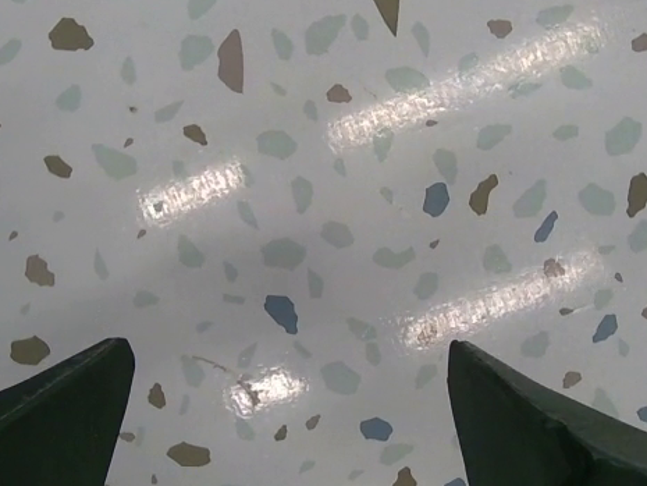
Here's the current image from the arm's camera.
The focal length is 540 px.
### Using depth, how far is the spot at 155,34 from the spot at 484,428?
[a] 43cm
[b] 22cm
b

### I'd like the distance from the camera to the spot at 0,251.
[a] 54cm
[b] 25cm
b

### What's the depth to the spot at 600,364?
[a] 16cm
[b] 26cm
[c] 42cm
[d] 66cm
b

